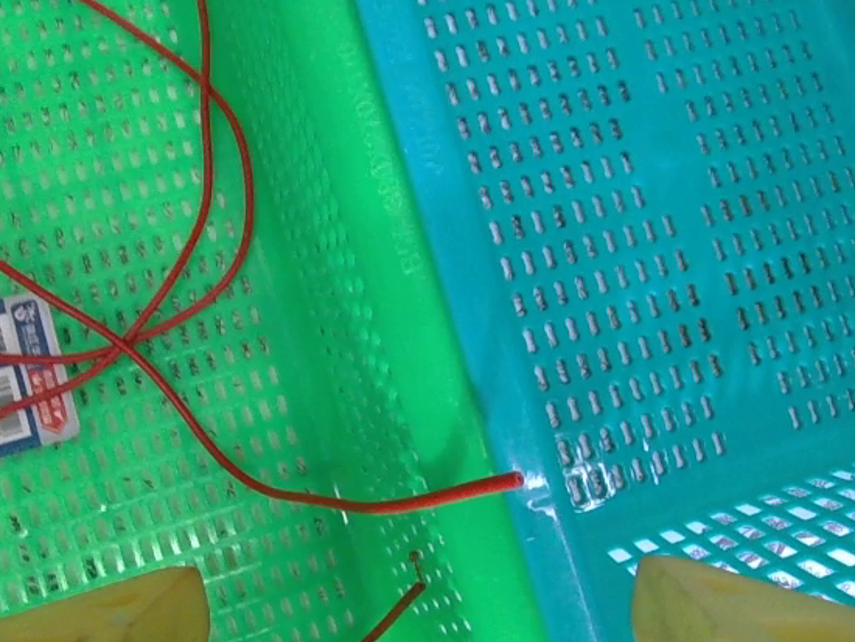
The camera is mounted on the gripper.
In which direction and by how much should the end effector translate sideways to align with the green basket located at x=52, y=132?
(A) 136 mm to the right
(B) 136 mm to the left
(B)
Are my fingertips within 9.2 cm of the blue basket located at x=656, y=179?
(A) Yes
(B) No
(B)
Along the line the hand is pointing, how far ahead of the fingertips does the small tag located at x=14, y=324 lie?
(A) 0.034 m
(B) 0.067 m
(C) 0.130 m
(C)
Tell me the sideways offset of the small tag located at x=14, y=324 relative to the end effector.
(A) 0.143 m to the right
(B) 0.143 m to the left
(B)
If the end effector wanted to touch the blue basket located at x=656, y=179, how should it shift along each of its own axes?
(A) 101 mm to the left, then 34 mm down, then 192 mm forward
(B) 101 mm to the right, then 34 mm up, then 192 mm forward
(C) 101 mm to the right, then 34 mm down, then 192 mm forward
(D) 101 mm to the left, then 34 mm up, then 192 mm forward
(B)
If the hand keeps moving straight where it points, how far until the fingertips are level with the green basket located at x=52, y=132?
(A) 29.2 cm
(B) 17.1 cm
(B)
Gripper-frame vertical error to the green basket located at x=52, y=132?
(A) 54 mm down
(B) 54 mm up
(B)
